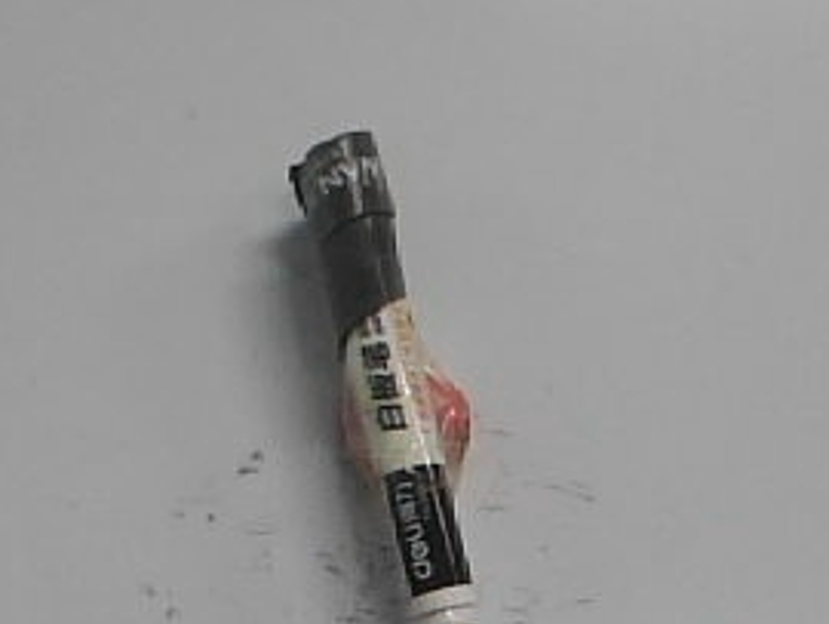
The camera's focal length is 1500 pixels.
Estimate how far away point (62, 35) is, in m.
0.373
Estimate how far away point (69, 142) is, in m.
0.368
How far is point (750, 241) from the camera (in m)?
0.365
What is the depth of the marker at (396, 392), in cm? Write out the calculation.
Actual size ≈ 11.2 cm
Endpoints: (311, 148), (475, 618)
Size in the image = √((475 - 311)² + (618 - 148)²) = 498 px
Distance = focal length × actual size / size in the image = 1500 × 11.2 / 498 = 33.7 cm
